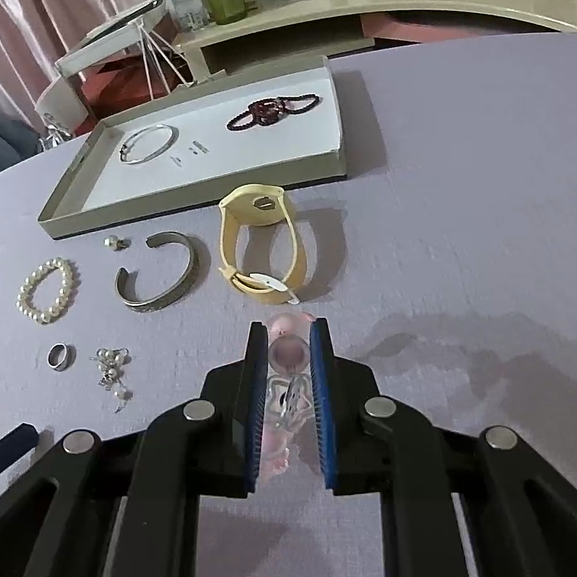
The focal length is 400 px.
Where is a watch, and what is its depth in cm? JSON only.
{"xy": [252, 203], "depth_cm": 25.6}
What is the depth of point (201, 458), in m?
0.066
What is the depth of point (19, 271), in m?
0.334
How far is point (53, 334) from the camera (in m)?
0.263
